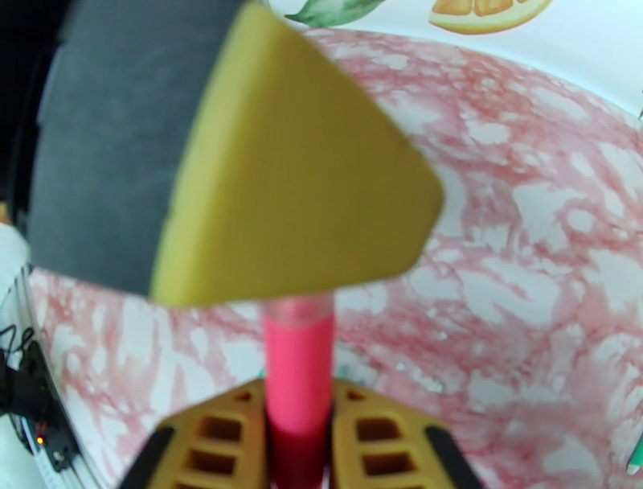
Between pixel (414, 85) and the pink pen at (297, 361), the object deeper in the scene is pixel (414, 85).
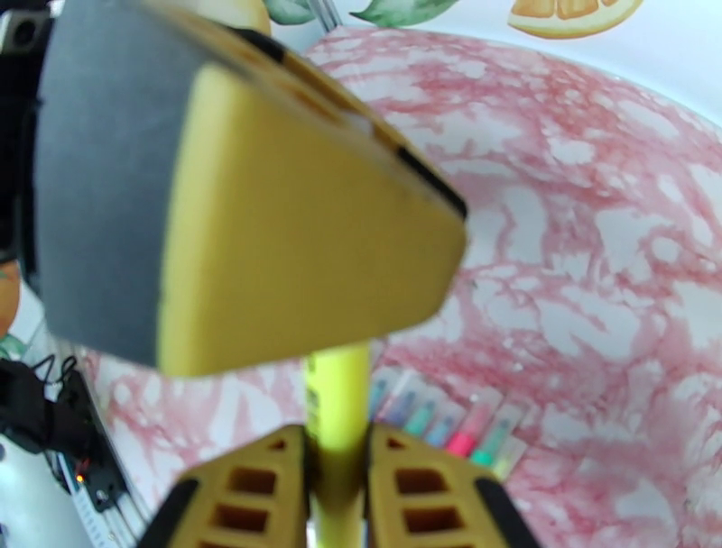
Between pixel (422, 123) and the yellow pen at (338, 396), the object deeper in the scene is pixel (422, 123).
